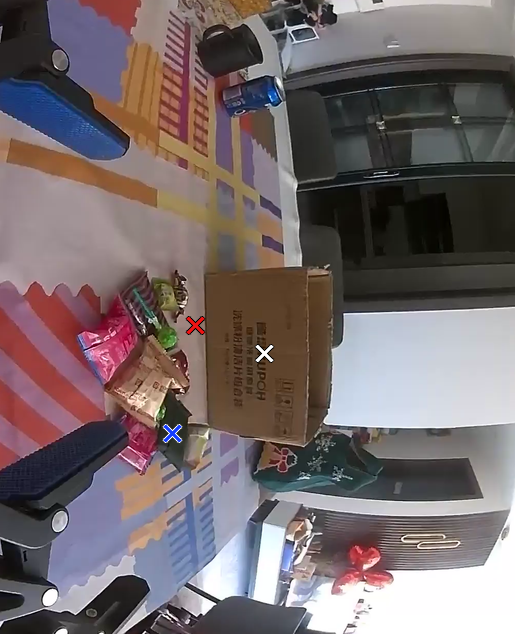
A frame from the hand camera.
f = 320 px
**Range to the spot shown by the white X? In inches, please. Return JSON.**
{"result_in": 16.0}

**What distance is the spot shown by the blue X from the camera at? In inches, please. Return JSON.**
{"result_in": 13.2}

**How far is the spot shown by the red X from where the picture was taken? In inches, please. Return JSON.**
{"result_in": 16.7}

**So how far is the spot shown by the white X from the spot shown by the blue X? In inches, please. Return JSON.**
{"result_in": 6.0}

